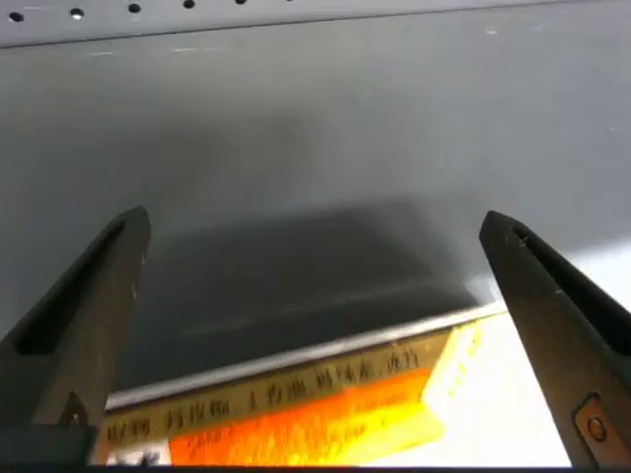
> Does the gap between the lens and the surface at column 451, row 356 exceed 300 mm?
No.
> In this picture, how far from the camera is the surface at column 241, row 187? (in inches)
Roughly 7.3 in.
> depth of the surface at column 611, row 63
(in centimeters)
Roughly 25.3 cm.
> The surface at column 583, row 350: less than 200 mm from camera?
Yes.
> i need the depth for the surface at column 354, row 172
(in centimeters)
Roughly 19.7 cm.
